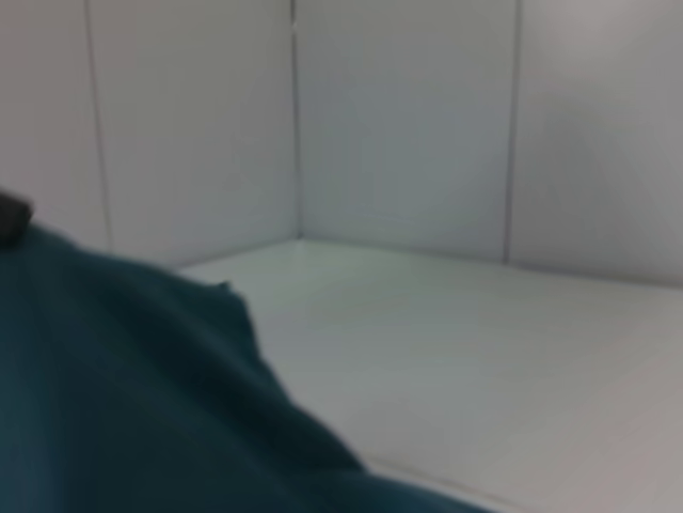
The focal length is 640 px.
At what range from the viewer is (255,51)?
1.060 metres

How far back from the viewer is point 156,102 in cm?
91.4

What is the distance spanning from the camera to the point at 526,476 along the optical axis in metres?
0.410

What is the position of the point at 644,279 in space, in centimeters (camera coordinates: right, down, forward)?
(39.7, 2.7, 87.4)

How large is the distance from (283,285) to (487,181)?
1.140ft

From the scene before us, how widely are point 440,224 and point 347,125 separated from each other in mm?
237

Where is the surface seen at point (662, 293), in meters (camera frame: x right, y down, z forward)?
(0.410, 0.045, 0.853)

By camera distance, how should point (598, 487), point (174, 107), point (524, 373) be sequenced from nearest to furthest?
point (598, 487) < point (524, 373) < point (174, 107)

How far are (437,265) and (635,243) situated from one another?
11.14 inches

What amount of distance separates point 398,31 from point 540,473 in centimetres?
78.1

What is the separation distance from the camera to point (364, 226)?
111.4 cm

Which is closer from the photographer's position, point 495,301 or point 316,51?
point 495,301

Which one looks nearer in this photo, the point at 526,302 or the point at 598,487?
the point at 598,487

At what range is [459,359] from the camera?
2.002 ft

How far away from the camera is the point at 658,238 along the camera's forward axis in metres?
0.856

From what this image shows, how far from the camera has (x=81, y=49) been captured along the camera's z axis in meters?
0.817

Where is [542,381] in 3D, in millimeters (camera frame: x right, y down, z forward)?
(168, 105, 560)

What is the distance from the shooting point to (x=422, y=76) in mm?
1008

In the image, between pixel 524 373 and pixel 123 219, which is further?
pixel 123 219

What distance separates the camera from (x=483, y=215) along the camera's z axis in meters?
0.988

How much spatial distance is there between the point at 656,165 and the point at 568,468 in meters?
0.557

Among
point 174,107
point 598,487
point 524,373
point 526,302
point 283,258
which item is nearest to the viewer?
point 598,487

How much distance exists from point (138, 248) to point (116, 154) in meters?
0.133
